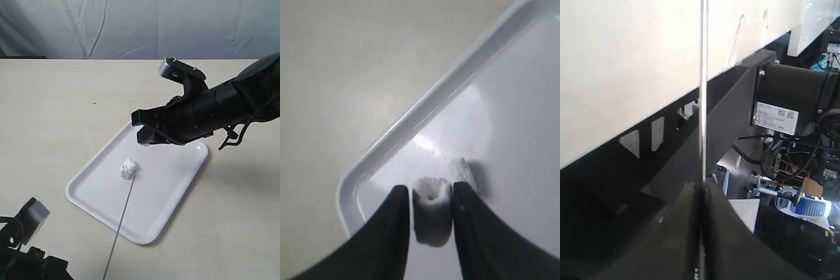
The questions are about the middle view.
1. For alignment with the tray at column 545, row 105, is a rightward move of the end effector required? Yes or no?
Yes
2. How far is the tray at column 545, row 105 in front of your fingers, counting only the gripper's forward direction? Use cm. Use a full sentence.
Ignoring sideways offset, the tray at column 545, row 105 is ahead of the fingertips along the gripper's axis by 7.9 cm.
